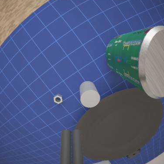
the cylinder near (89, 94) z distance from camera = 0.149 m.
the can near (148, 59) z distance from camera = 0.070 m.
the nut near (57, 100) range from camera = 0.194 m.
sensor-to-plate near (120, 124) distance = 0.221 m.
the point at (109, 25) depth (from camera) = 0.159 m.
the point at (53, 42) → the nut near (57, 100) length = 0.111 m.
